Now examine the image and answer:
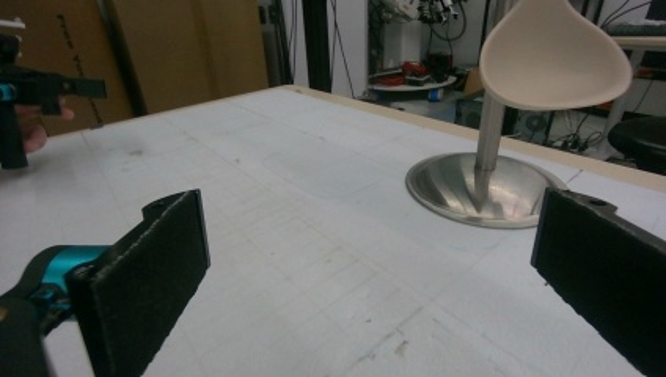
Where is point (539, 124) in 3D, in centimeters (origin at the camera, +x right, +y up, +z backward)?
(97.5, 29.7, -159.9)

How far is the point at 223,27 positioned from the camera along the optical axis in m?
1.91

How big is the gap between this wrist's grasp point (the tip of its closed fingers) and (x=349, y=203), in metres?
0.20

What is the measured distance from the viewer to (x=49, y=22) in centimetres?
131.5

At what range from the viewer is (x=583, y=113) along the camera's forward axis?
2436mm

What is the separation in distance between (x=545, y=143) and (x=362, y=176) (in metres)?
1.63

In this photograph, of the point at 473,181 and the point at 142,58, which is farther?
the point at 142,58

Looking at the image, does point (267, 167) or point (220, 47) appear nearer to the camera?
point (267, 167)

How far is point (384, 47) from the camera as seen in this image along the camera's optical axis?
3.18m

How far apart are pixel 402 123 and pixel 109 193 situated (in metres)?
0.38

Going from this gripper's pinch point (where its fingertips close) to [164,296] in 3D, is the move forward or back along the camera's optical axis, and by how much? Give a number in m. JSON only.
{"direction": "back", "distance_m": 0.041}

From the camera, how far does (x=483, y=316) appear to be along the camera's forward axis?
0.20 m

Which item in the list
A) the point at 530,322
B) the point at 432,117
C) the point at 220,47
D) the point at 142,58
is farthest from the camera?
the point at 432,117

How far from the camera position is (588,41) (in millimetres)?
253

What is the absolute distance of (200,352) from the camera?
0.19 m

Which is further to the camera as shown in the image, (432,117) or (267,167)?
(432,117)

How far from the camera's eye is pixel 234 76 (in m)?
2.03

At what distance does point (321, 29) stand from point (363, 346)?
150.1cm

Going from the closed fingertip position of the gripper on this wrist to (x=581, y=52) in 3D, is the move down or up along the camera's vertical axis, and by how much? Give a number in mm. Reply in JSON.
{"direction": "up", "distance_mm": 108}

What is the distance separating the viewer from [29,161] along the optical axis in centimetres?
46.2

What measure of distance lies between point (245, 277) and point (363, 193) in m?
0.14

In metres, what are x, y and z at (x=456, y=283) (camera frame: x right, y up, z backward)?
(0.081, -0.063, -0.223)

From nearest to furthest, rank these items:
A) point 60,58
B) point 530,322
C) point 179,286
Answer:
point 179,286 < point 530,322 < point 60,58

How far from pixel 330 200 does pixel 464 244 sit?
4.94 inches

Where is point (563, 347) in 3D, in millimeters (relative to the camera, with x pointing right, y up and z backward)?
(122, -85, -179)

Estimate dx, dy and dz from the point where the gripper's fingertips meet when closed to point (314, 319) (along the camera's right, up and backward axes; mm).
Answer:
(-19, -73, -93)

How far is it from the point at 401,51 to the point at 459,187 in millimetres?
3040
